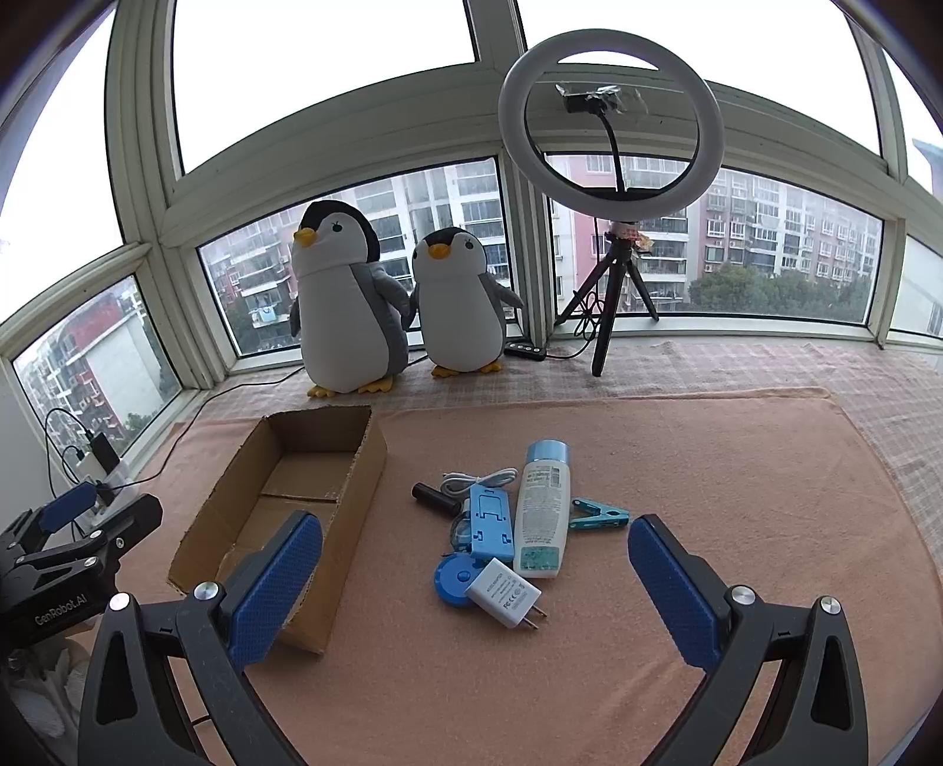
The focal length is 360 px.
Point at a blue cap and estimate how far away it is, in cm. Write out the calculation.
Location: (548, 448)
Opposite edges: (527, 451), (568, 452)
Apparent span = √((568 − 527)² + (452 − 451)²) = 41 px
Real span ≈ 4.2 cm
Distance from the camera = focal length × real span ÷ apparent span = 360 × 4.2 ÷ 41 = 36.9 cm
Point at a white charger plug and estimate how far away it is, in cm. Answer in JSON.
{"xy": [499, 591], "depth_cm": 24.2}
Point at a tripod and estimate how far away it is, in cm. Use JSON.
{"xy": [617, 261], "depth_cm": 44.9}
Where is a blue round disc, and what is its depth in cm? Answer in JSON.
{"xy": [457, 573], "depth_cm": 27.6}
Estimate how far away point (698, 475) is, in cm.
32.5
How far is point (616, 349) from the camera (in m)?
0.555
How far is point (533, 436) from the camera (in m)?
0.415
